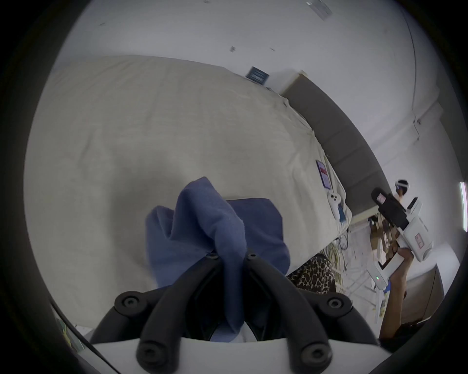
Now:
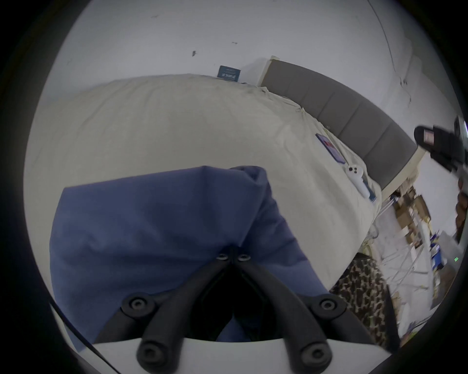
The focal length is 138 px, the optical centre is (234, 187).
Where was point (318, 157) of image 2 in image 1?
[311, 184]
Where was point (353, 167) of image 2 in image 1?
[334, 195]
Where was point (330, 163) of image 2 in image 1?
[318, 190]
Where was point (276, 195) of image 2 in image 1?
[281, 210]
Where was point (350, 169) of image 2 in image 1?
[332, 196]
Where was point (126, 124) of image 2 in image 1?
[192, 139]
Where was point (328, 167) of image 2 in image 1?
[316, 193]
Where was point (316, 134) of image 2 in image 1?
[317, 160]
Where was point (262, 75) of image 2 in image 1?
[287, 84]
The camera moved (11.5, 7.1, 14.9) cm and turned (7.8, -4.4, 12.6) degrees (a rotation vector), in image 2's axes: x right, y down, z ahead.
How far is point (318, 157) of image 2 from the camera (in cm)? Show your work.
Same point in image 1: (311, 184)
Lens distortion: too large to triangulate
Depth by eye ~ 35.7 cm
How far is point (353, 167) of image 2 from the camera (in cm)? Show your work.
Same point in image 1: (334, 195)
Lens distortion: too large to triangulate
Depth by eye ~ 35.2 cm
